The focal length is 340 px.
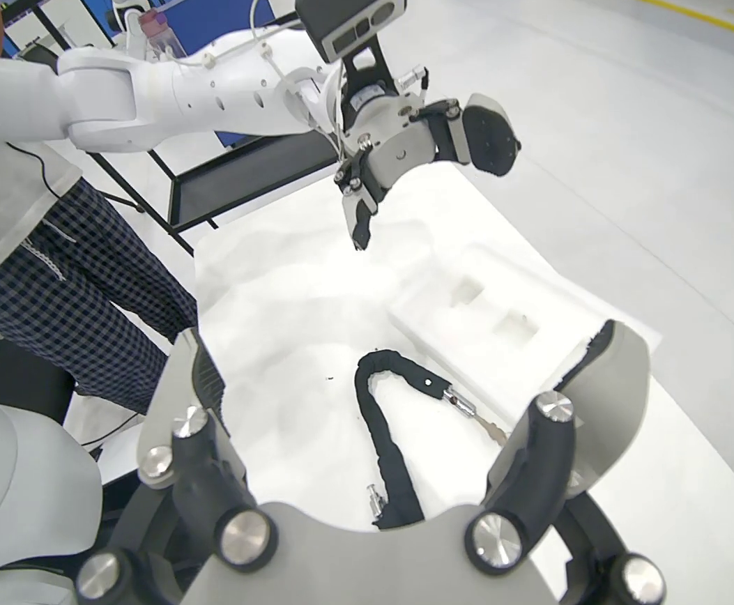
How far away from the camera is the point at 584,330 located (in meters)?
0.418

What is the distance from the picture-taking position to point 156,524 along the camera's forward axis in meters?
0.073

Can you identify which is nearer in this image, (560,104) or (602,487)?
(602,487)

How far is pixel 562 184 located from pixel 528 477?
1.652 metres

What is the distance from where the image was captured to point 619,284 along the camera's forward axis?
110.6 centimetres

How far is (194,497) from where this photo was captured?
6.4 cm

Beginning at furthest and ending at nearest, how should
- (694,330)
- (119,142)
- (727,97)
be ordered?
(727,97), (694,330), (119,142)

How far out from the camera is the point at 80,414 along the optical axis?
1267 mm

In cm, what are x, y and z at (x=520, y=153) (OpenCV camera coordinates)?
(72.5, -71.9, 154.4)

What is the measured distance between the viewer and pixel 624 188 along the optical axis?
4.259ft

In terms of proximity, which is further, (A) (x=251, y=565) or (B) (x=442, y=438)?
(B) (x=442, y=438)

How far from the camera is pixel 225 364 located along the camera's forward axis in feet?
1.889

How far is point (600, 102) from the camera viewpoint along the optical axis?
1590 mm

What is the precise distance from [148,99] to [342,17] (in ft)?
1.009

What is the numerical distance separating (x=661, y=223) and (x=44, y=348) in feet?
6.315

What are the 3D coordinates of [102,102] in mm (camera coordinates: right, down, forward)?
(-311, -234, 383)

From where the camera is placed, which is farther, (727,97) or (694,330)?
(727,97)

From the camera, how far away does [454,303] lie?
1.609 ft

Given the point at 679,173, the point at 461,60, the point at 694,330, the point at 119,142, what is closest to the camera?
the point at 119,142

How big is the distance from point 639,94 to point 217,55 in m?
2.133

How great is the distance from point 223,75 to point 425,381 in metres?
0.442

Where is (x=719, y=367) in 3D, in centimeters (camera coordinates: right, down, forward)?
(106.1, 19.6, 88.1)

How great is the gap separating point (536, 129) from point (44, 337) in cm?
200.4
